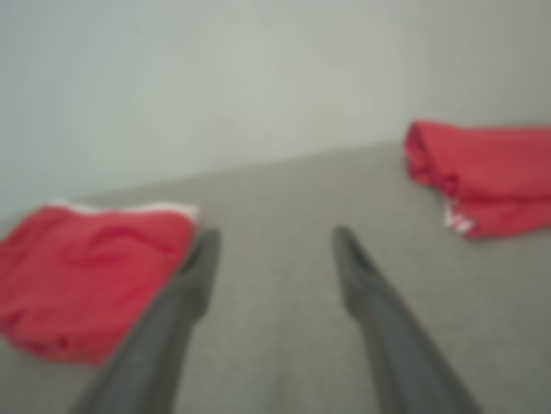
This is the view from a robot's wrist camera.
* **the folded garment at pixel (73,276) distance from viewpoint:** 0.221 metres
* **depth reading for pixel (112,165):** 0.696 metres
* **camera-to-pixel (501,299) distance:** 0.167 metres
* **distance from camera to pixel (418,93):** 0.542 metres
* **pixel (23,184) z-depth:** 0.758 metres
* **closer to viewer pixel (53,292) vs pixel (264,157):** pixel (53,292)
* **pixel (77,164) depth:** 0.707 metres
